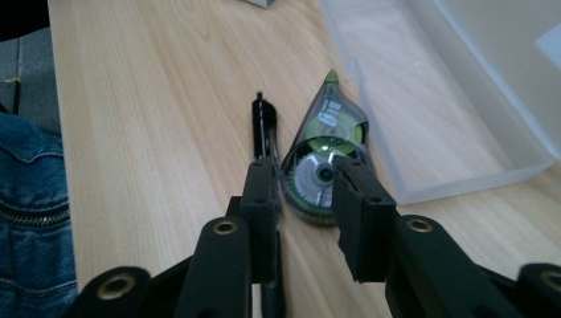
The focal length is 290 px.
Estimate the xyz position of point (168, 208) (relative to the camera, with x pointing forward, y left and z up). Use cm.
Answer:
(16.3, 6.3, -2.8)

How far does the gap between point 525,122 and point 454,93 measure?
41 mm

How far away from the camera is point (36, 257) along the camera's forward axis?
0.560ft

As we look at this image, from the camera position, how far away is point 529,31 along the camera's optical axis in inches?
7.97

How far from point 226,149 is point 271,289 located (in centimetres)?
8.6

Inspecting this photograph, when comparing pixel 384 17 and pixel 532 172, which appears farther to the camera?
pixel 384 17

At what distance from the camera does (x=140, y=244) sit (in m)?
0.15

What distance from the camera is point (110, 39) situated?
25.1 centimetres

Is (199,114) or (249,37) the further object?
(249,37)

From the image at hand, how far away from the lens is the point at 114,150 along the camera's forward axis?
18.8 centimetres

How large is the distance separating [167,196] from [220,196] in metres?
0.03

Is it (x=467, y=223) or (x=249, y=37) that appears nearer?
(x=467, y=223)

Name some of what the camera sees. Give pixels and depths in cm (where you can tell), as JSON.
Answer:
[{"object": "clear correction tape dispenser", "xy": [327, 125]}, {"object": "clear plastic box", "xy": [463, 85]}, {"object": "black pen", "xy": [265, 122], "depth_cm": 17.8}]

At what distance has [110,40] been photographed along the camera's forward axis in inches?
9.86

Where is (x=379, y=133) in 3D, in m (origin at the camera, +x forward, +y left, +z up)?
(0.174, -0.060, 0.015)

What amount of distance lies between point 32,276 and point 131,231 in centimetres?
6.6

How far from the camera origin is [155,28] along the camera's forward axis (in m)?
0.25

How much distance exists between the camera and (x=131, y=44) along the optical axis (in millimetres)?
244
